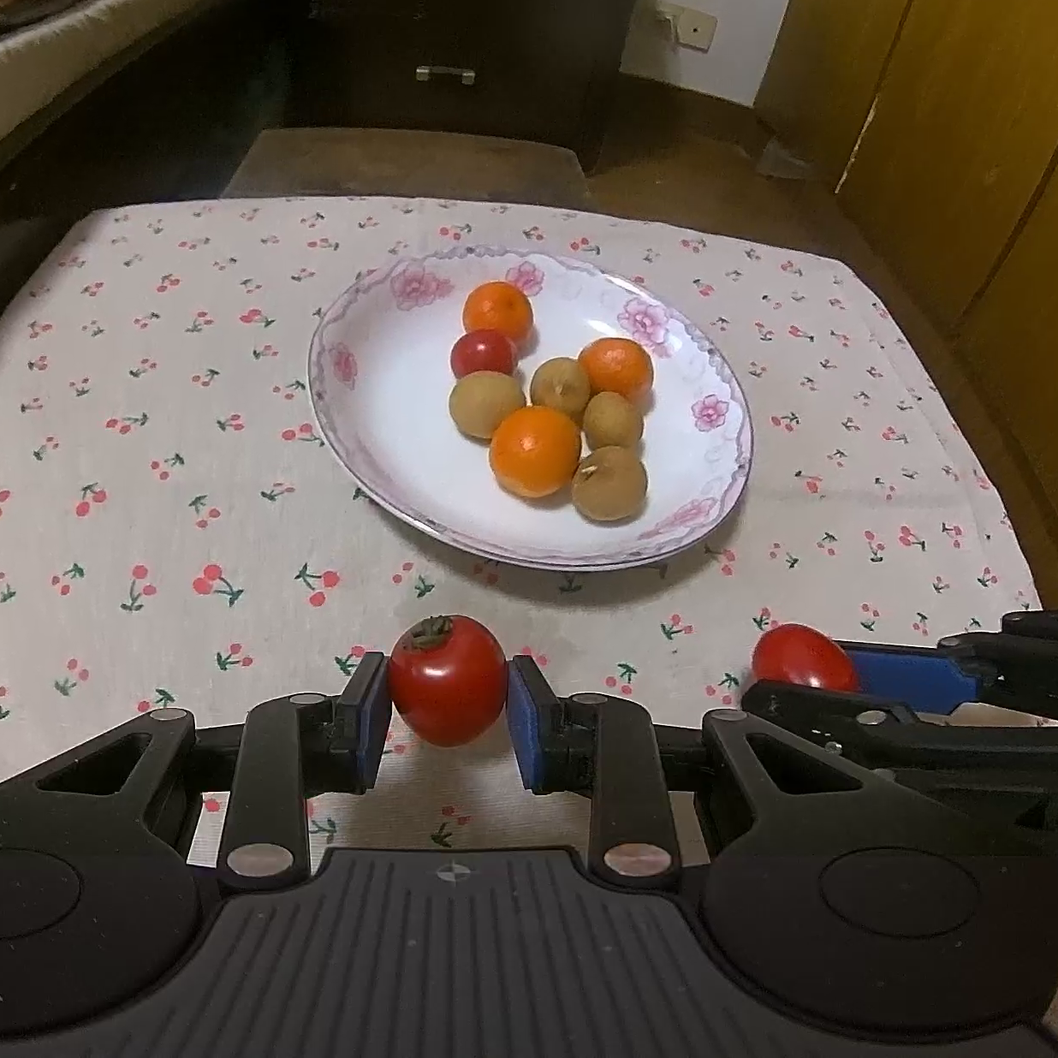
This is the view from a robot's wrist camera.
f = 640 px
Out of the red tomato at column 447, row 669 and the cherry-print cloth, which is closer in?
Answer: The red tomato.
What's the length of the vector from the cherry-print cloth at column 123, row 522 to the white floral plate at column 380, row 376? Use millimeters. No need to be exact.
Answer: 124 millimetres.
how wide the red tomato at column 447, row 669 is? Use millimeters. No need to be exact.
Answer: 28 millimetres.
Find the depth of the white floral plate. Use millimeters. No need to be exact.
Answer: 270 millimetres.
